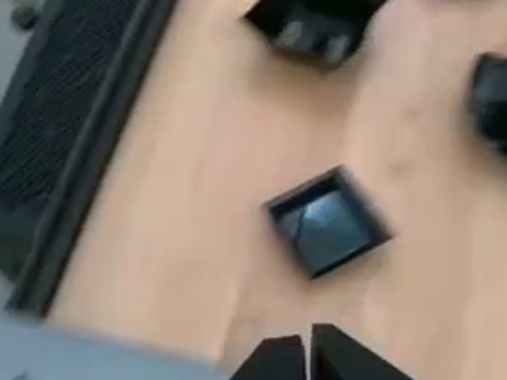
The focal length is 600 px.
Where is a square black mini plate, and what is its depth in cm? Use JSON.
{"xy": [326, 223], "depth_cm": 38.6}
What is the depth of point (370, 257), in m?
0.383
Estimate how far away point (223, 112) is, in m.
0.437
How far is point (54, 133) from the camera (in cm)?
74.8
